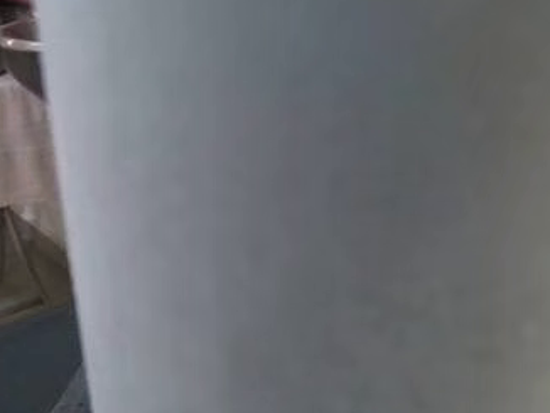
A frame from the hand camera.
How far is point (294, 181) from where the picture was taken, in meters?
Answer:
Around 0.042 meters.
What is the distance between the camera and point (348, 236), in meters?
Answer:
Around 0.043 meters.
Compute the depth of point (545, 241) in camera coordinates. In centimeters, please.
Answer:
Around 4.4 centimeters.
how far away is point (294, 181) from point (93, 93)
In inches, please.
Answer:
Around 0.6 inches.
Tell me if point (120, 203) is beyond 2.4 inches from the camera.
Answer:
No.
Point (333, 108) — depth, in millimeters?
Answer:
Around 40 millimeters.
